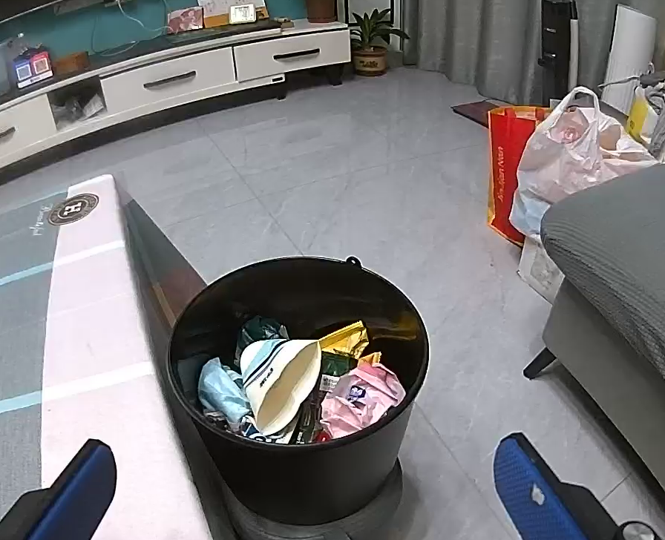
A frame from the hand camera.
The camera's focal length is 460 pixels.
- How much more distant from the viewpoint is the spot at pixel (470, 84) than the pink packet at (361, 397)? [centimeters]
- by 184.9 cm
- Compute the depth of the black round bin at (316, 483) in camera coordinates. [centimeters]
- Maybe 33.3 cm.
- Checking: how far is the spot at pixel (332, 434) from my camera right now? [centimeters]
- Around 35.2 cm.
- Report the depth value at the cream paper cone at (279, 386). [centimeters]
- The cream paper cone at (279, 386) sits about 37.5 cm away.
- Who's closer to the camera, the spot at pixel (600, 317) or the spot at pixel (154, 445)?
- The nearer one is the spot at pixel (154, 445).
